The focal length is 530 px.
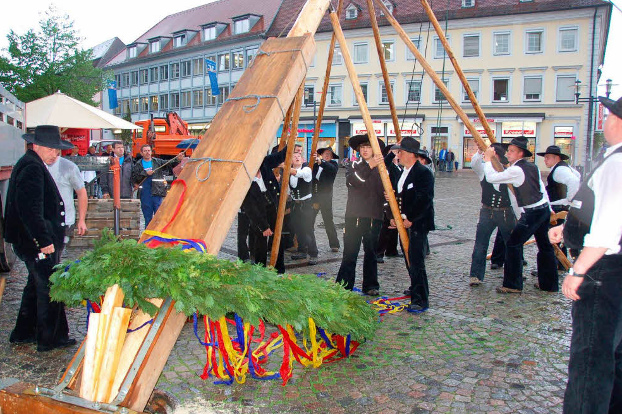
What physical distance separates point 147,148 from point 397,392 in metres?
7.63

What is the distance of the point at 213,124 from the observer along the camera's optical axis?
11.7ft

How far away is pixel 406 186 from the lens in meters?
5.86

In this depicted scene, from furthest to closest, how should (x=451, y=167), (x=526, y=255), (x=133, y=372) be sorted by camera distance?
(x=451, y=167)
(x=526, y=255)
(x=133, y=372)

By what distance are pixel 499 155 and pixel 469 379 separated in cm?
327

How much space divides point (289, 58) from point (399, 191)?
2741 millimetres

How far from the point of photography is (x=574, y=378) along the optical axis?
2.82m

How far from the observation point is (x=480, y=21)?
37.5m

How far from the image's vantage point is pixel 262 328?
352 cm

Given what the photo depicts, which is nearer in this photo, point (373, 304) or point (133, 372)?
point (133, 372)

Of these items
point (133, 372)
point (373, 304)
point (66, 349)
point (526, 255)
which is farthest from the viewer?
point (526, 255)

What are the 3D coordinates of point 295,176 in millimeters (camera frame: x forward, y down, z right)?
(8053, -462, -236)

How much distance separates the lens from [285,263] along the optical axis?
7.98m

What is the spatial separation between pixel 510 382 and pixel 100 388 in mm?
2775

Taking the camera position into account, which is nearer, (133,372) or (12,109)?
(133,372)

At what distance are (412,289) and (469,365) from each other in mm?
1570

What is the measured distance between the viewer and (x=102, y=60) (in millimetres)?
63125

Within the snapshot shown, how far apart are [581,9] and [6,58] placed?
35986 mm

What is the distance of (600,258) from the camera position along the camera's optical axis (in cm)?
270

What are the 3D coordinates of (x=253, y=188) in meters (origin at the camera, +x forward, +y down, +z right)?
(6.36, -0.23, -0.69)

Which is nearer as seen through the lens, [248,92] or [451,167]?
[248,92]

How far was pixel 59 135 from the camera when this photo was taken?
4.54m

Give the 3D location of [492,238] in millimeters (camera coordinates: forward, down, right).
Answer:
(10276, 613, 3517)
